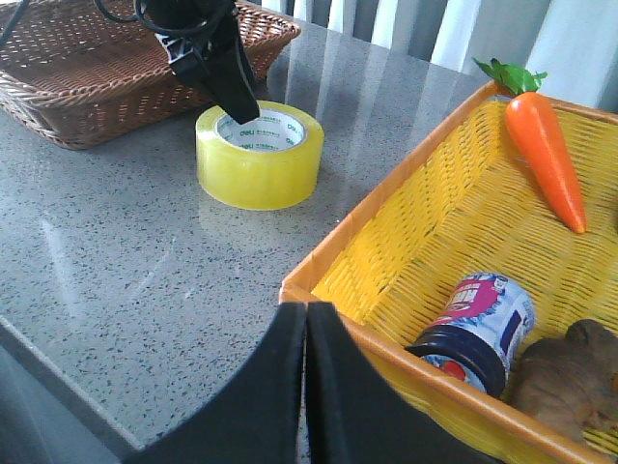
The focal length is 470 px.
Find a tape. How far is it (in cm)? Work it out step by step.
Pixel: (256, 164)
Endpoints: (197, 155), (321, 155)
Size in the image = 321 - 197 = 124 px
Actual size ≈ 10.7 cm
Depth = focal length · actual size / size in the image = 470 · 10.7 / 124 = 40.6 cm
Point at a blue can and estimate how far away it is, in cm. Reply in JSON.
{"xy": [473, 342], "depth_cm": 24.0}
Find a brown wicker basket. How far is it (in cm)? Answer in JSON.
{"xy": [87, 77], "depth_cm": 55.0}
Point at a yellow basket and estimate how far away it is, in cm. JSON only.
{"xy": [460, 210], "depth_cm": 41.8}
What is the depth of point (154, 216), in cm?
38.4
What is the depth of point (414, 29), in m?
0.748
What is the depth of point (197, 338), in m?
0.297
